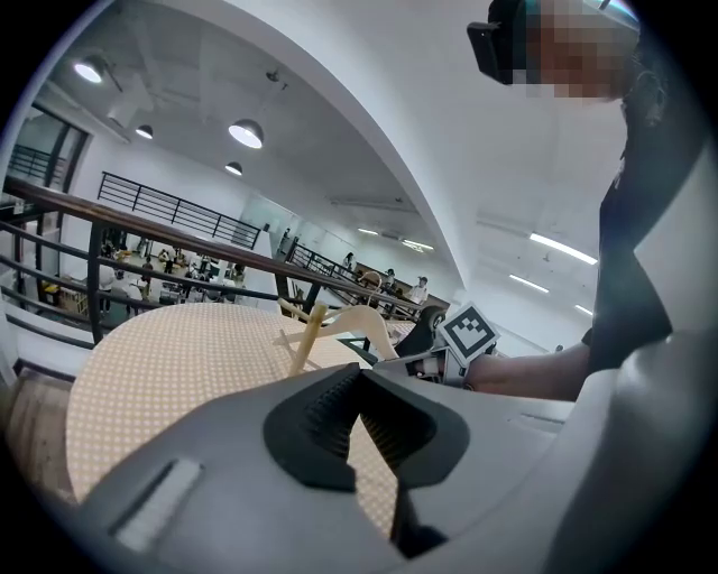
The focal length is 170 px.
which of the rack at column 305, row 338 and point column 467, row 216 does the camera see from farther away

Point column 467, row 216

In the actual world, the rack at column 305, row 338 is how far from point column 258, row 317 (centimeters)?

Roughly 63.6 centimeters

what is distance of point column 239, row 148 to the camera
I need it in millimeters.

Roughly 3852 millimeters

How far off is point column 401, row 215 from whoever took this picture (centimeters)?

Roughly 574.9 centimeters

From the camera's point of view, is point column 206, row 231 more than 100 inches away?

Yes

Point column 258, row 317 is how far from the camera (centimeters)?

Roughly 74.4 centimeters

